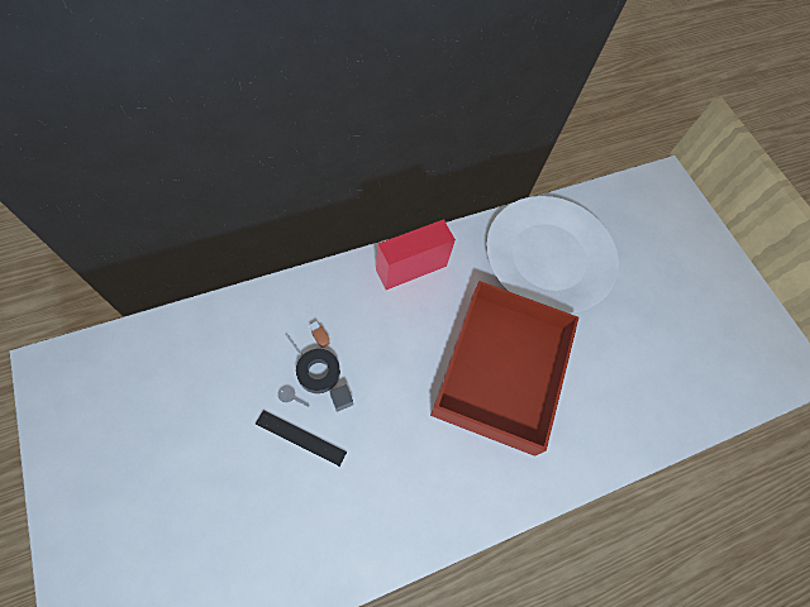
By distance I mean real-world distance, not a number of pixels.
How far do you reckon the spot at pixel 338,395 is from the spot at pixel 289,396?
7.9 centimeters

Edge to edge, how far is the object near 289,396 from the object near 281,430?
2.3 centimeters

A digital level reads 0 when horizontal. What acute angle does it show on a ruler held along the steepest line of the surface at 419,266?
90 degrees

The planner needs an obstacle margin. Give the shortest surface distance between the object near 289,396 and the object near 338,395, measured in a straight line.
3.4 centimeters

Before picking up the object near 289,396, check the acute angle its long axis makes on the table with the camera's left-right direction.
9 degrees

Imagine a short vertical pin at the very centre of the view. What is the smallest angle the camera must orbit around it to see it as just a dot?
25 degrees

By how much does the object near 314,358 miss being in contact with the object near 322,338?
0.6 centimeters

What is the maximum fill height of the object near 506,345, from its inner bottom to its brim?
4.9 centimeters

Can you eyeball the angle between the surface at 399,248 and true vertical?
90 degrees

